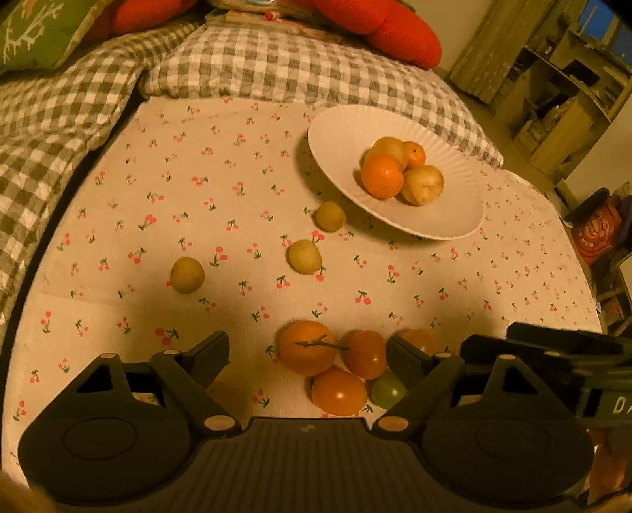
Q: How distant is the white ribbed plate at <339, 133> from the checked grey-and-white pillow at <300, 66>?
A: Roughly 13.8 centimeters.
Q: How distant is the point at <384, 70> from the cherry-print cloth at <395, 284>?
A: Roughly 35.4 centimeters.
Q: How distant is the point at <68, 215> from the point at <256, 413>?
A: Roughly 25.1 centimeters.
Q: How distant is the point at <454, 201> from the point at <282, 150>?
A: Roughly 20.4 centimeters.
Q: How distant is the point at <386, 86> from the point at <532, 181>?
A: Roughly 160.9 centimeters.
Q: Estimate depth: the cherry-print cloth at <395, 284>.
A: Roughly 25.8 centimeters.
